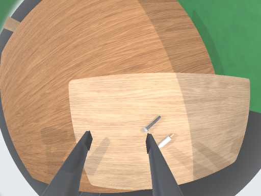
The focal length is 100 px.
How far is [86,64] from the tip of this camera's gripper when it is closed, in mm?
155

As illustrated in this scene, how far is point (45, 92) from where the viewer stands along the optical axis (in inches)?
7.82

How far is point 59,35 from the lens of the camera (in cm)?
18.5

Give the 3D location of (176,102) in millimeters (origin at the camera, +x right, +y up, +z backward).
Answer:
(87, -8, -181)

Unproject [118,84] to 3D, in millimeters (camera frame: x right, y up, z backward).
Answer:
(-22, 26, -184)

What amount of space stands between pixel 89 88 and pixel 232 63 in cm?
64.7

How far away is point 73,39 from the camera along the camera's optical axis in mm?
184

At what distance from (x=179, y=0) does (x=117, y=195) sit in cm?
222.9

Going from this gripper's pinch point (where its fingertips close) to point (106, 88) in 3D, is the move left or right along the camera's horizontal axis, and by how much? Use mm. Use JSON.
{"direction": "left", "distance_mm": 31}

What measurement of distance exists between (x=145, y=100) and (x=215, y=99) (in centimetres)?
16.6

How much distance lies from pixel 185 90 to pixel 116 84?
0.131 m

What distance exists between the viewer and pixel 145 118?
18.6 cm

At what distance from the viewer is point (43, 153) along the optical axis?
0.717 ft

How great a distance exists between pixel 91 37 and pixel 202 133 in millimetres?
323

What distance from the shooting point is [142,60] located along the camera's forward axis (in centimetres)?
18.0

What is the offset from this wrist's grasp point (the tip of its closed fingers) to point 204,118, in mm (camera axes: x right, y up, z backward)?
(175, -1, -69)

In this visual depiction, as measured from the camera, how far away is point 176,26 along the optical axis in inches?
6.64

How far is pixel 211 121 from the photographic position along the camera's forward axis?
0.585ft

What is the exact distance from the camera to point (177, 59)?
175 mm

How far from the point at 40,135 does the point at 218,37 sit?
0.887 m

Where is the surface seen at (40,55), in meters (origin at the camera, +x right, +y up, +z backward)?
(-0.252, 0.119, -0.193)
